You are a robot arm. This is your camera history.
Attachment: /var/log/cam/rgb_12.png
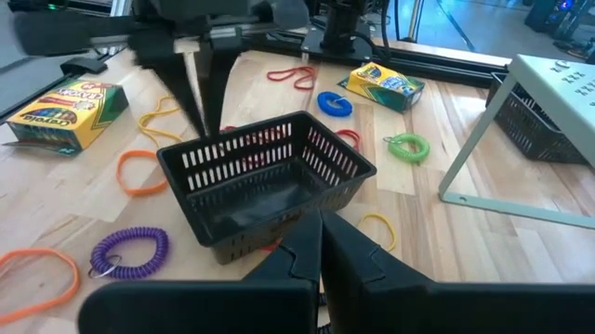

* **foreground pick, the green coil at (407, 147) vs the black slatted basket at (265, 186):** The black slatted basket.
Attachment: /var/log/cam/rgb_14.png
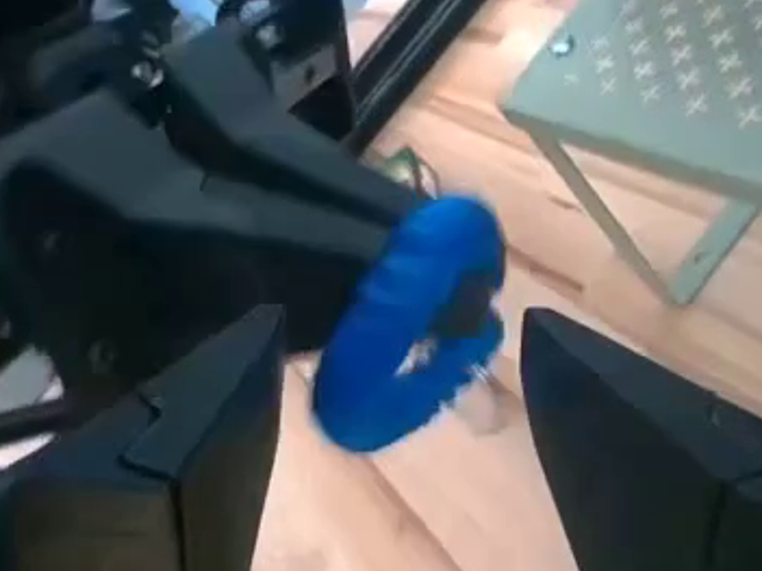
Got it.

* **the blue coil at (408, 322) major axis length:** 4.6 cm.
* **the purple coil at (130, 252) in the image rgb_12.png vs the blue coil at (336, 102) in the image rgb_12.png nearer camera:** The purple coil.
